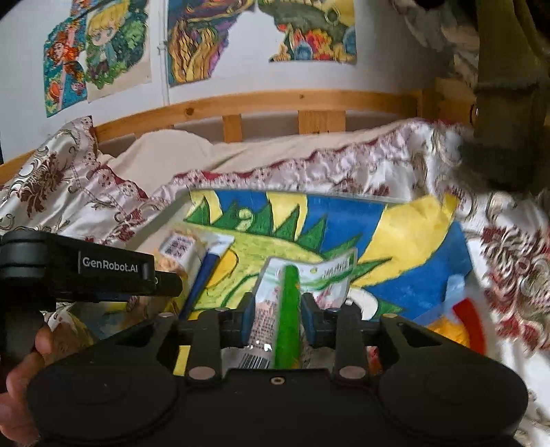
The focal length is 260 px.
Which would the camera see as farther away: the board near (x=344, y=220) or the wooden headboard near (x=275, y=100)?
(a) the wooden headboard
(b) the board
a
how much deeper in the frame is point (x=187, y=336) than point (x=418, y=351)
0.025 m
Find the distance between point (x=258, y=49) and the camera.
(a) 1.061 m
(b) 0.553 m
b
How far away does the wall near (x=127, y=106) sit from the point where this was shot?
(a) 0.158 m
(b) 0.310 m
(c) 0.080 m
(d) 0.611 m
d
